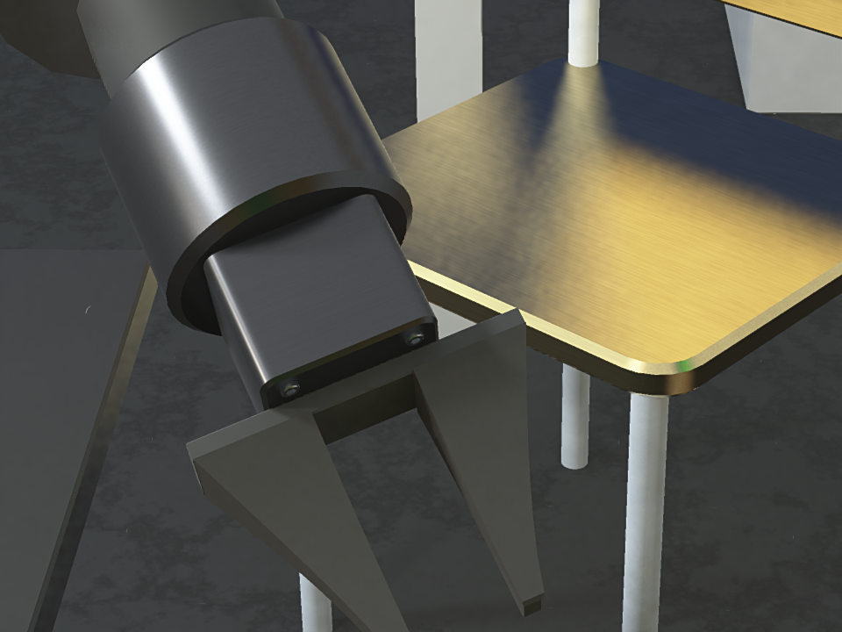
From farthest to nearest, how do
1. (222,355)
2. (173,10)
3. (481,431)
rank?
(222,355)
(173,10)
(481,431)

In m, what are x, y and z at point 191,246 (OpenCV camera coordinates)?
(-0.059, -0.018, 0.541)

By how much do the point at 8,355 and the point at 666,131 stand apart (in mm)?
897

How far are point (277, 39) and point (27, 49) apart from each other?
0.092m

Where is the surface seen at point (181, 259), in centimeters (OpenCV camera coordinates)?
(-6.2, -1.5, 54.4)

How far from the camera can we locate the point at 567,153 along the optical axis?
1.840 m

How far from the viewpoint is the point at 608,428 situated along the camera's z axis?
7.534 feet

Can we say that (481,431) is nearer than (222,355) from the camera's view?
Yes

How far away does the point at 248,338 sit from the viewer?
52.9cm

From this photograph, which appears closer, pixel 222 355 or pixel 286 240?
pixel 286 240

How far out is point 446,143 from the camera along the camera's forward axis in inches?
73.28

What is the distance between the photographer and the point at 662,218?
1.732 meters

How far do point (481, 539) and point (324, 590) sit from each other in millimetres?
1614

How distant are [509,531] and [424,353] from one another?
0.169 feet

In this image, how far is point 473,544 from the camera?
2120 mm

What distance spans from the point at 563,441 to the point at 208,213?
1704 mm

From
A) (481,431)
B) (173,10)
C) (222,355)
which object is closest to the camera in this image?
(481,431)

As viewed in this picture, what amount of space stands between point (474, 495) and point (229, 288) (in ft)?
0.267

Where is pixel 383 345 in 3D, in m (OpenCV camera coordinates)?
(-0.009, 0.007, 0.531)

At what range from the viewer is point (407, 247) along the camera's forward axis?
1697 millimetres

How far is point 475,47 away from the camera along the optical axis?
88.84 inches

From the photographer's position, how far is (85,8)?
594mm

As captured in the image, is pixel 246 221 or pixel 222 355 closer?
pixel 246 221
